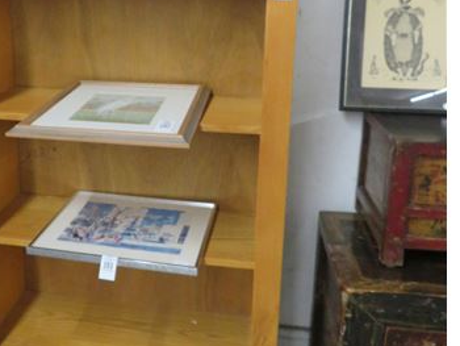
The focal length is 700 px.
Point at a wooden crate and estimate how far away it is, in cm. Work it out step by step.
Location: (404, 184)
Endpoints: (401, 116), (401, 265)
Span in the image = 265 - 116 = 149 px
Physical span ≈ 33.6 cm
Depth = focal length * physical span / span in the image = 700 * 33.6 / 149 = 157.9 cm
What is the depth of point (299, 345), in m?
2.05
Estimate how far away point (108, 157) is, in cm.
194.5
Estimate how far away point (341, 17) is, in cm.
183.6
